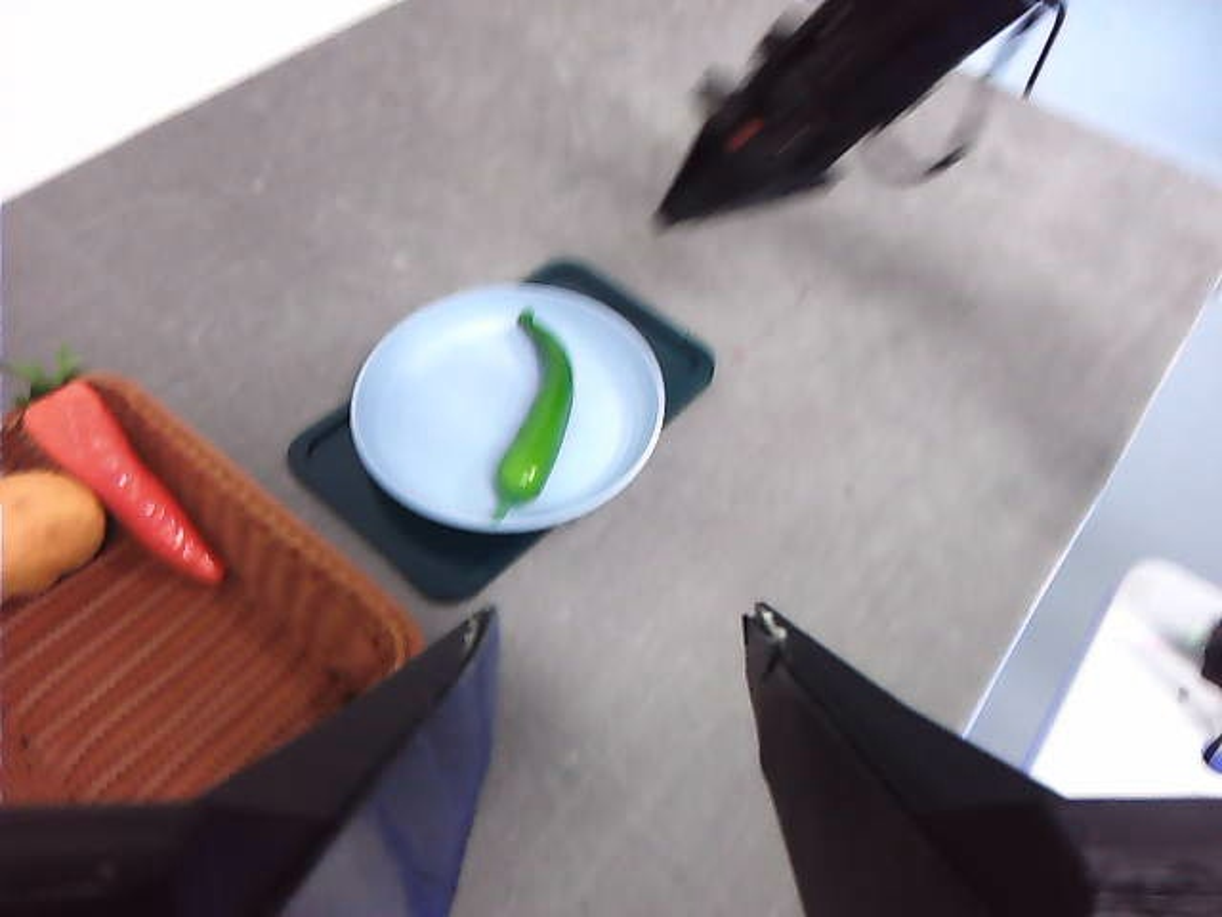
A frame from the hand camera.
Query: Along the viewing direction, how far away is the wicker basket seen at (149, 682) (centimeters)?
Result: Estimated at 46.2 centimeters.
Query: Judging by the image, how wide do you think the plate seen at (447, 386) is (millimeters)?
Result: Approximately 205 millimeters.
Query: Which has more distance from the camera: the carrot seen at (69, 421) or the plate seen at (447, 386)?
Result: The plate is more distant.
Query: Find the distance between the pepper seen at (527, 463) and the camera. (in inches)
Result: 21.5 inches.
